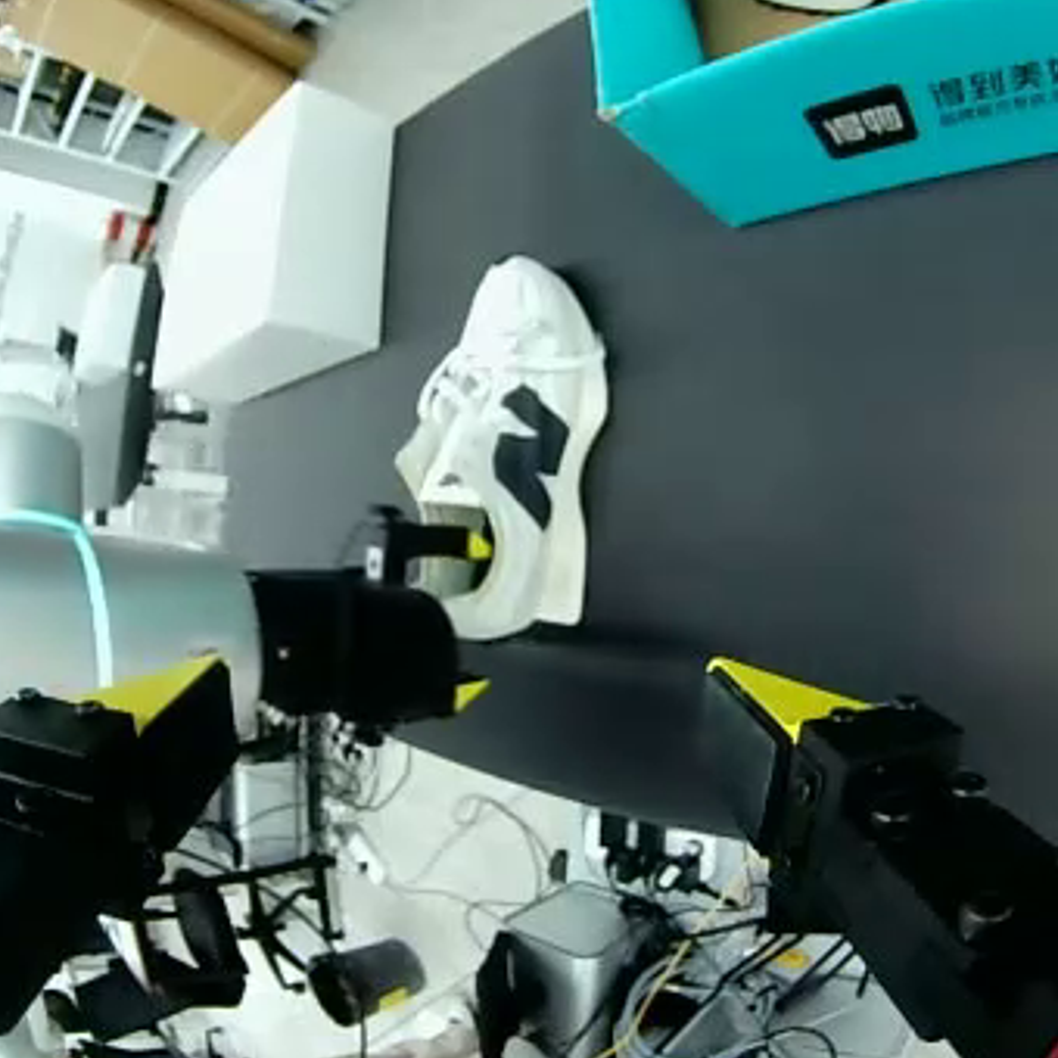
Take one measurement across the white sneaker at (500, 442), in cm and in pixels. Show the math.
True size ≈ 27.6 cm
Edge pixels: (475, 640), (525, 260)
Size in the image = sqrt((525 - 475)^2 + (640 - 260)^2) = 383 px
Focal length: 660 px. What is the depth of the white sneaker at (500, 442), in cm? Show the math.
Depth = focal length * true size / size in the image = 660 * 27.6 / 383 = 47.6 cm
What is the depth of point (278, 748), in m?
1.889
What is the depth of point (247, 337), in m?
0.657
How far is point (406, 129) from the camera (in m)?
0.743
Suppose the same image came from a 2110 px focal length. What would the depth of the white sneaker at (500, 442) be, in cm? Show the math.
Depth = focal length * true size / size in the image = 2110 * 27.6 / 383 = 152.1 cm
